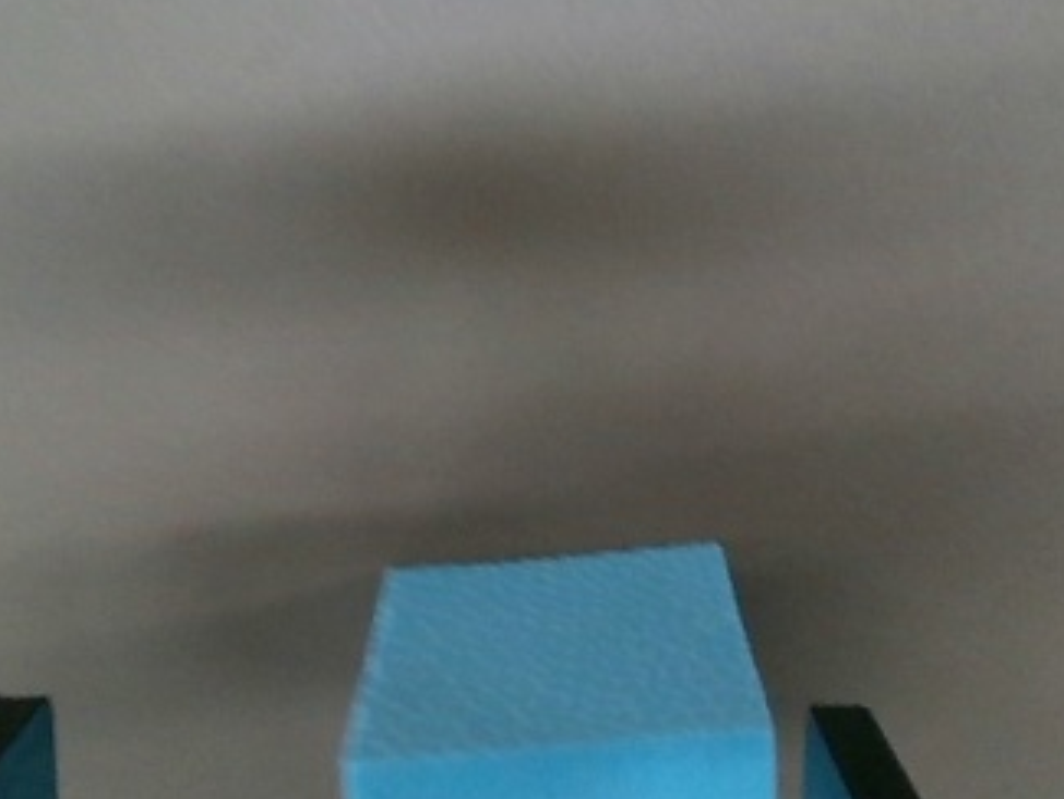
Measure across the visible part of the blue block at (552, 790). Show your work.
Actual size ≈ 5.6 cm
Edges: (348, 798), (774, 782)
Apparent size = √((774 - 348)² + (798 - 782)²) = 426 px
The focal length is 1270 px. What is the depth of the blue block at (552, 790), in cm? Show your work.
Distance = focal length · actual size / apparent size = 1270 · 5.6 / 426 = 16.7 cm
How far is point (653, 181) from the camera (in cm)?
21.0
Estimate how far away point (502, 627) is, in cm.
20.0
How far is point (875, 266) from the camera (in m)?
0.212
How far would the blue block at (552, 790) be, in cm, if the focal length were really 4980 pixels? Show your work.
Distance = focal length · actual size / apparent size = 4980 · 5.6 / 426 = 65.5 cm
